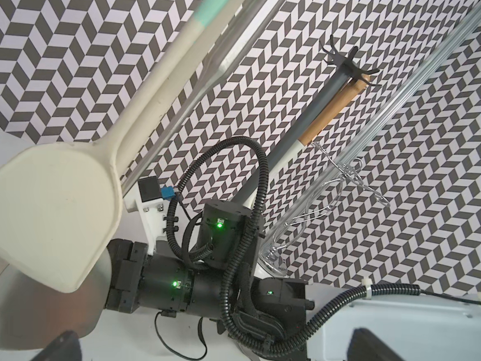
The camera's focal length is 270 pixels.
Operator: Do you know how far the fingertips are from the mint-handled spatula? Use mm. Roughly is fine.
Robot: 160
